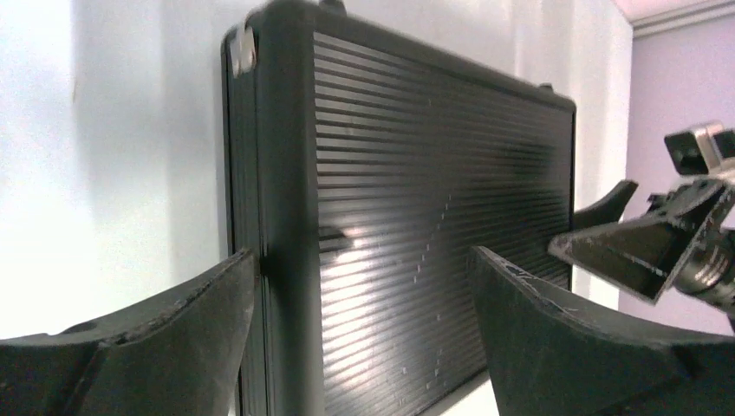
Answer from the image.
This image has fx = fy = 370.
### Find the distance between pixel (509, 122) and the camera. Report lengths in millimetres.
Pixel (509, 122) sits about 250 mm away.

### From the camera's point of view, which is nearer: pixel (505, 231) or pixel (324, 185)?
Should be pixel (324, 185).

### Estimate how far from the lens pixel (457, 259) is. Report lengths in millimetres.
About 217 mm from the camera.

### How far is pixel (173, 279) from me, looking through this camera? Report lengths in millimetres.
It's roughly 171 mm from the lens.

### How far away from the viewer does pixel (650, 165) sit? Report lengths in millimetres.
715 mm from the camera.

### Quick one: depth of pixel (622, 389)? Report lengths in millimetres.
Close to 59 mm.

